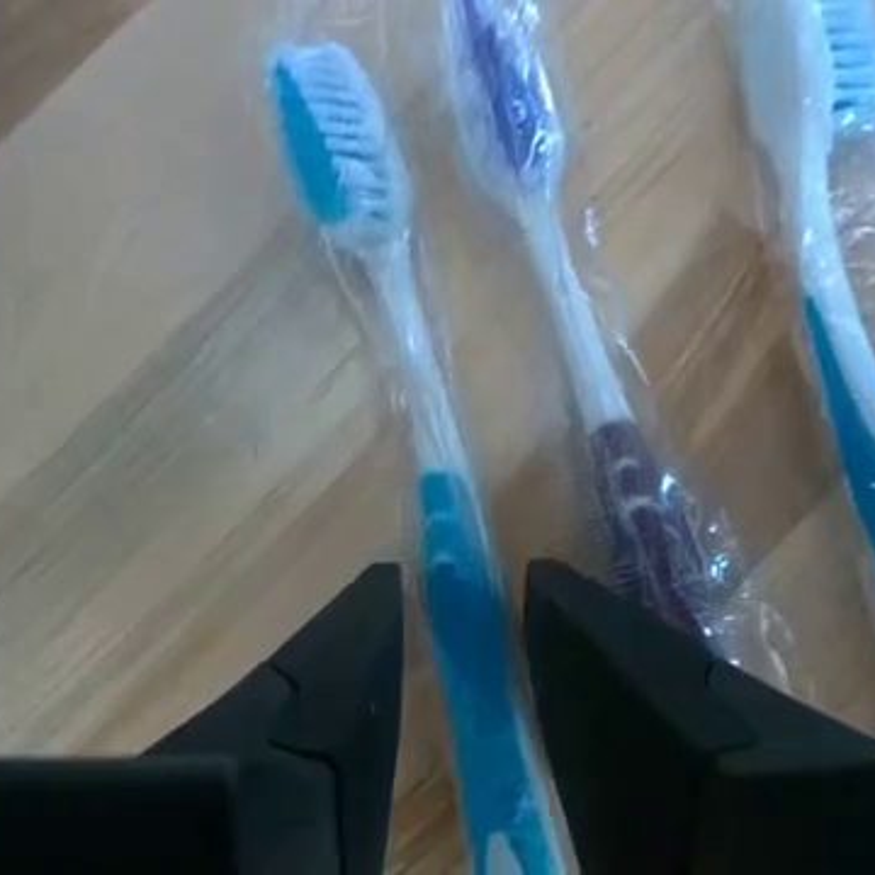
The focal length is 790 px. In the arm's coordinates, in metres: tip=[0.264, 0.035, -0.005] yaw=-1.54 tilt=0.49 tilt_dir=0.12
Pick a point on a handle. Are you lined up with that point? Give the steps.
Handle: pixel (509, 827)
Where the gripper would land: (470, 581)
Offset right in the image ≈ 0.005 m
Offset up in the image ≈ -0.034 m
Image right, in the arm's axes = (cos(yaw), sin(yaw)) = (cos(-1.54), sin(-1.54)) = (0.031, -1.000)
Image up, in the arm's axes = (-sin(yaw), cos(yaw)) = (1.000, 0.031)
Move = offset right × image right + offset up × image up = 0.005 × (0.031, -1.000) + (-0.034) × (1.000, 0.031) = (-0.034, -0.006) m
Target = tip + move = (0.264, 0.035) + (-0.034, -0.006) = (0.230, 0.029) m
Distance to move = √((-0.034)² + (-0.006)²) = 0.035 m
Lined up (within 0.02 m)? 0.035 ≥ 0.02, so no
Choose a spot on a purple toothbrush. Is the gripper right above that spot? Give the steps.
Purple toothbrush: pixel (499, 83)
Where the gripper would land: (470, 581)
Offset right in the image ≈ 0.005 m
Offset up in the image ≈ 0.075 m
Image right, in the arm's axes = (cos(yaw), sin(yaw)) = (cos(-1.54), sin(-1.54)) = (0.031, -1.000)
Image up, in the arm's axes = (-sin(yaw), cos(yaw)) = (1.000, 0.031)
Move = offset right × image right + offset up × image up = 0.005 × (0.031, -1.000) + 0.075 × (1.000, 0.031) = (0.075, -0.003) m
Target = tip + move = (0.264, 0.035) + (0.075, -0.003) = (0.339, 0.032) m
Distance to move = √(0.075² + (-0.003)²) = 0.075 m
Lined up (within 0.02 m)? 0.075 ≥ 0.02, so no
